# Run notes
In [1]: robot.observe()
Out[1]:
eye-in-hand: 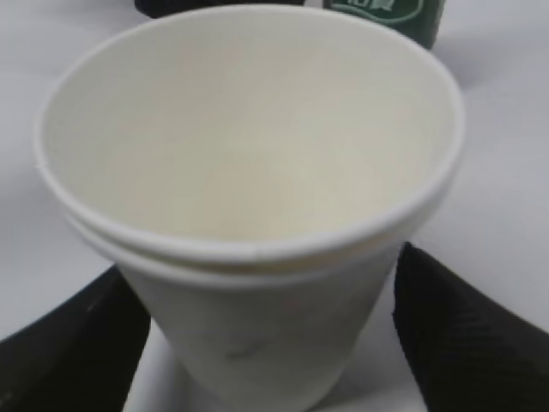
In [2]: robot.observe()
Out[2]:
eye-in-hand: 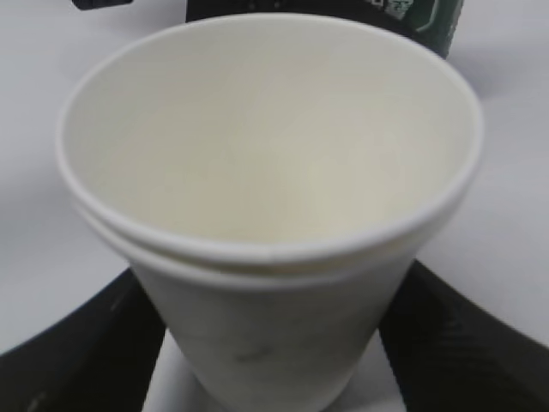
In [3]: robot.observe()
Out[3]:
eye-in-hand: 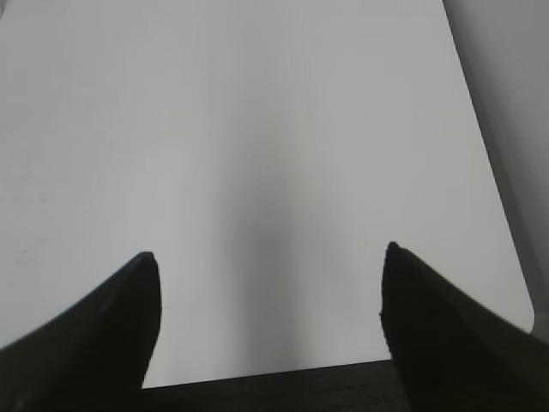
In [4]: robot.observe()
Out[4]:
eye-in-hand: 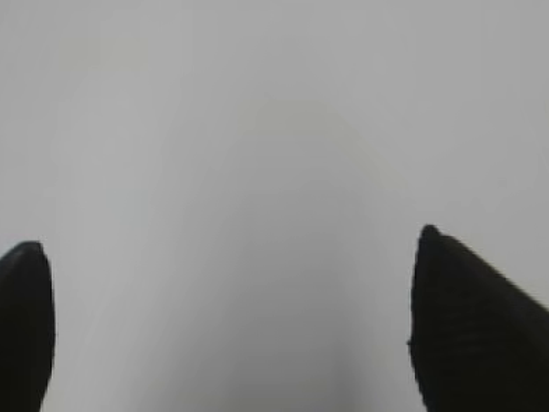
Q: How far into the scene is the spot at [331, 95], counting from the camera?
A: approximately 41.7 cm
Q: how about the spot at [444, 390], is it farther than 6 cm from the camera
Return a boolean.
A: true
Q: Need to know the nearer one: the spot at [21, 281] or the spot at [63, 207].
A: the spot at [21, 281]
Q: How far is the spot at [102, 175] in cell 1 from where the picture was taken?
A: approximately 9.4 cm
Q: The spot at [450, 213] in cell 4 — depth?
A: approximately 38.6 cm
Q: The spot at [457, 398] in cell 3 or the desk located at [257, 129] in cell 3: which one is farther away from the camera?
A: the desk located at [257, 129] in cell 3
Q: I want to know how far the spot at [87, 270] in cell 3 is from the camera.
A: approximately 36.6 cm
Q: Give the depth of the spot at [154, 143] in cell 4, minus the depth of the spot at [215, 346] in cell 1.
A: 30.8 cm
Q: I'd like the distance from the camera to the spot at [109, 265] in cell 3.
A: approximately 36.9 cm
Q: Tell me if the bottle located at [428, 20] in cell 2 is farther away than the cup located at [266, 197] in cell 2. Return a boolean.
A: true
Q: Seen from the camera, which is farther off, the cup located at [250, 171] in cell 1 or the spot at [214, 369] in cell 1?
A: the cup located at [250, 171] in cell 1
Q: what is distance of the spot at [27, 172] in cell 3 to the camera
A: approximately 39.0 cm
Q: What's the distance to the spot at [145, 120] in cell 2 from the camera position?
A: approximately 10.3 cm
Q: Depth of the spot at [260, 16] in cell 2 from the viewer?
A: approximately 10.5 cm
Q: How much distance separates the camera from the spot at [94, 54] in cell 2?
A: approximately 28.8 cm
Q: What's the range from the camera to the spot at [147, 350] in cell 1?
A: approximately 13.3 cm
